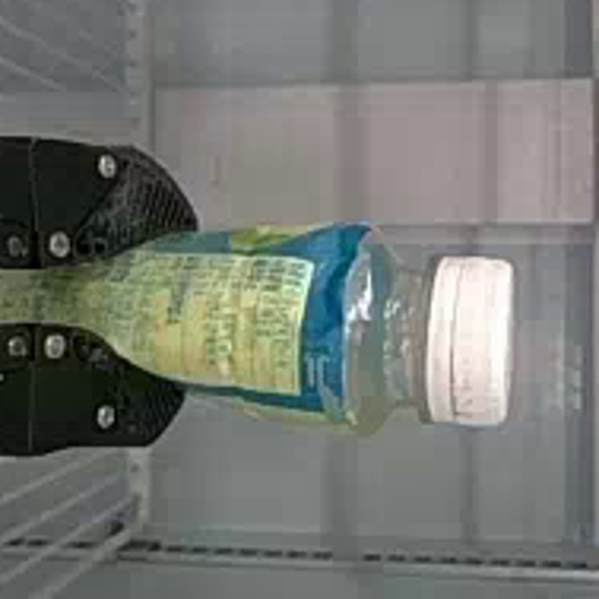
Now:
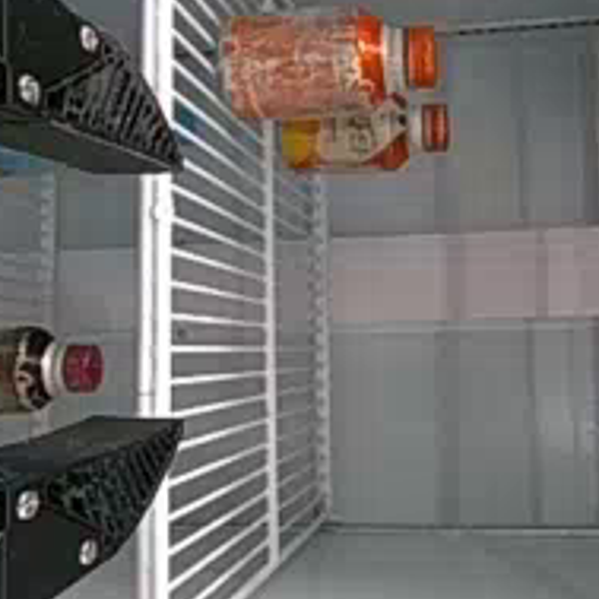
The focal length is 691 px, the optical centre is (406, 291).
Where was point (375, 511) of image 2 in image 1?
[225, 518]
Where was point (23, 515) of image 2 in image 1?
on the gripper
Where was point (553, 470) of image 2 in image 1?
[497, 464]
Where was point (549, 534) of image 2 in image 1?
[483, 574]
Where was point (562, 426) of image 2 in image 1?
[515, 397]
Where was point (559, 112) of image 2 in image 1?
out of view
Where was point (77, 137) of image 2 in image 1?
moved
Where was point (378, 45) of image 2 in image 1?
out of view
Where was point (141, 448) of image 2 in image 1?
on the gripper
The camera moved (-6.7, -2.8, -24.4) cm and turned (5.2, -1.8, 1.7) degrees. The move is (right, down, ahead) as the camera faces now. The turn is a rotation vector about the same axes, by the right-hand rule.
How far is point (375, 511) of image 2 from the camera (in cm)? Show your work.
Match in image 1: (225, 518)
Lens distortion: small
Without the rotation = (225, 518) rotated by (-5.2, 1.8, -1.7) degrees = (250, 593)
Shift in x = 250 − 375 = -125 px
Pixels from centre = 250 − 406 = -156 px
Depth = (focal length × move right − pixels from centre × move ahead) ÷ shift = (691 × (-6.7) − (-156) × (-24.4)) ÷ (-125) = (-4629.7 − 3806.4) ÷ (-125) = -8436.1 ÷ (-125) = 67.5 cm
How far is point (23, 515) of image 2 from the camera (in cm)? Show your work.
Match in image 1: it moves with the camera, so can't triangulate
Depth ≈ 11.4 cm
